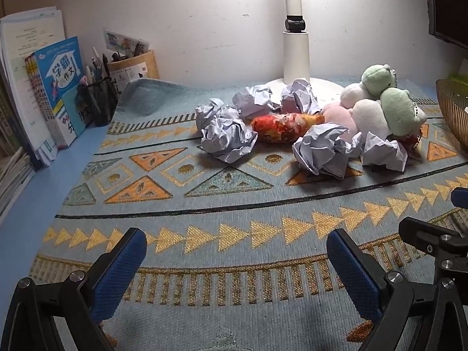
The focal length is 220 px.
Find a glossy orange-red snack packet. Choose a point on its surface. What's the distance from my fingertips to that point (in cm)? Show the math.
Where the fingertips would meet: pixel (234, 223), depth ≈ 13.1 cm
Glossy orange-red snack packet: pixel (273, 127), depth ≈ 23.4 cm
Forward = object depth - fingertip depth = 23.4 - 13.1 = 10.3 cm
Right of the fingertips ≈ 4.3 cm
Down from the fingertips ≈ -7.7 cm
Total distance = √(forward² + right² + down²) = √(10.3² + 4.3² + (-7.7)²) = 13.6 cm
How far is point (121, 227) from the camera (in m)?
0.185
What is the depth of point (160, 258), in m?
0.158
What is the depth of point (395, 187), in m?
0.179
